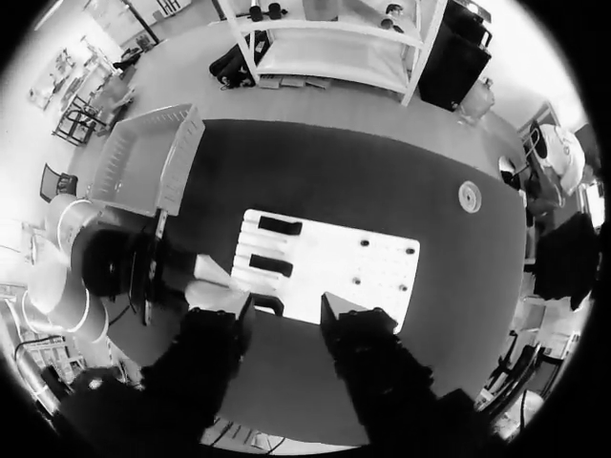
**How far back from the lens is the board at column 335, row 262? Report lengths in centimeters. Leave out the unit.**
29.9

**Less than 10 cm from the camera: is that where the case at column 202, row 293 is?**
No

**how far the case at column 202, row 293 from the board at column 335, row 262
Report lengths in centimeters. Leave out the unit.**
20.4

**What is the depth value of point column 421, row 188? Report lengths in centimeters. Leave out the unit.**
30.5

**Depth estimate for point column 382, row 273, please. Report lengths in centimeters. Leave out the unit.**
28.7

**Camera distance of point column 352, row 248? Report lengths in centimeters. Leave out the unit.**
29.9

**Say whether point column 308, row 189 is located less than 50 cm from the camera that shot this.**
Yes

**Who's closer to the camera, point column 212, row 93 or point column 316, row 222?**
point column 316, row 222

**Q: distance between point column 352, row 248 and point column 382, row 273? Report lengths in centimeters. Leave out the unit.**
6.3

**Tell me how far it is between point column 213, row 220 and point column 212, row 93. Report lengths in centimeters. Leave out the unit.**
161.7

